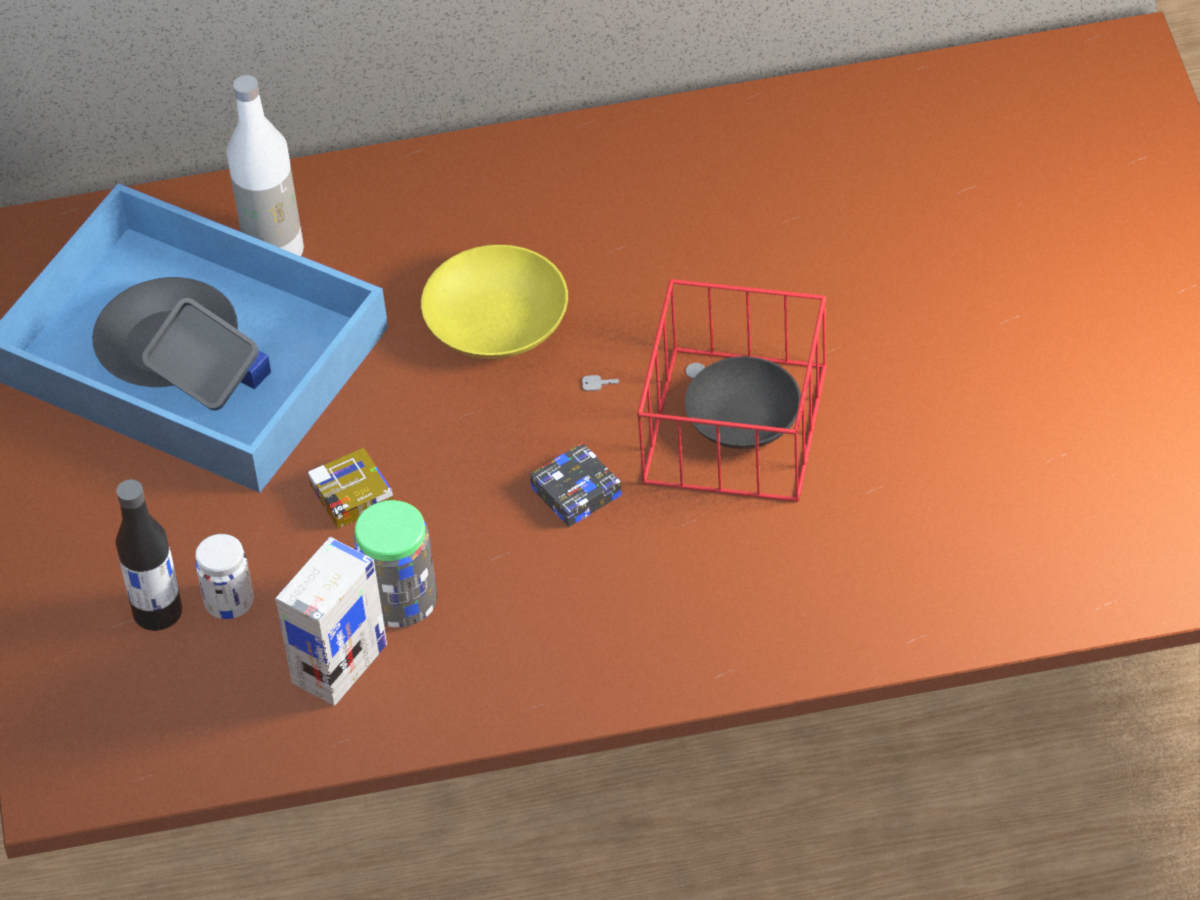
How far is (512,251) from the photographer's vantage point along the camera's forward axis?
194.31 inches

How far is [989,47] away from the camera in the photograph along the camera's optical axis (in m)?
5.177

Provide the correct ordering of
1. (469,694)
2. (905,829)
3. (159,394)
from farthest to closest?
(905,829)
(159,394)
(469,694)

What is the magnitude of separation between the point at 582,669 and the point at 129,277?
34.17 inches

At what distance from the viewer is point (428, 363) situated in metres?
4.875

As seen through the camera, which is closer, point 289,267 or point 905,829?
point 289,267

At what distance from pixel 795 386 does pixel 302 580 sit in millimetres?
699

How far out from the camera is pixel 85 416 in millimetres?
4843

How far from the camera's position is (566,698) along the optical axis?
453.6 centimetres

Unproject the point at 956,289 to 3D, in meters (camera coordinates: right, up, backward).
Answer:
(0.450, 0.203, -4.908)

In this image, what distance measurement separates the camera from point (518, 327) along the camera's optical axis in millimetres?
4900

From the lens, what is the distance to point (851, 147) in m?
5.074

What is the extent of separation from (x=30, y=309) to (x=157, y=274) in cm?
18.4

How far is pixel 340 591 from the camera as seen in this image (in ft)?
14.579

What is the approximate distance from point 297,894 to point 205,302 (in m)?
0.930

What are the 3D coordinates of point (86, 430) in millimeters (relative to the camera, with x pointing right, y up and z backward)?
(-638, 24, -4835)

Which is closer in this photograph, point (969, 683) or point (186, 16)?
point (969, 683)
